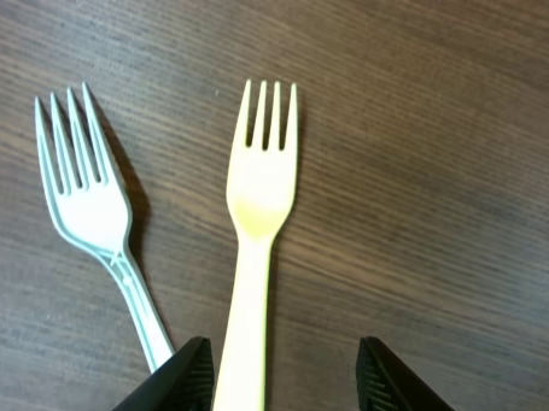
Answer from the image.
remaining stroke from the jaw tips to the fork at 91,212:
6 cm
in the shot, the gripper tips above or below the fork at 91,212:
below
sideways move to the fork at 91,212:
left: 7 cm
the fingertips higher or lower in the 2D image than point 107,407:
higher
